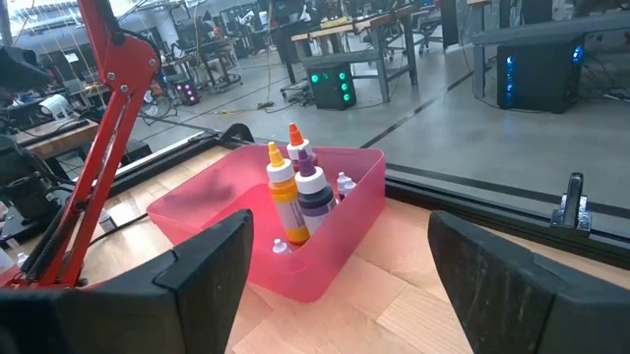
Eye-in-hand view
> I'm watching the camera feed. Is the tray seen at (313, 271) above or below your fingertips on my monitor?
The tray seen at (313, 271) appears below the fingertips in the photo.
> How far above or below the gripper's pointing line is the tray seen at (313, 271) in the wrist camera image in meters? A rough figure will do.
It's 0.12 m down.
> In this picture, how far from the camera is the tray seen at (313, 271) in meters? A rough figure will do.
It's roughly 0.28 m from the lens.
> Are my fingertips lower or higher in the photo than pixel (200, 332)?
In the photo, the fingertips appear higher than pixel (200, 332).
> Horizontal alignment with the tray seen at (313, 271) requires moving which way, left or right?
From what I can see, left.
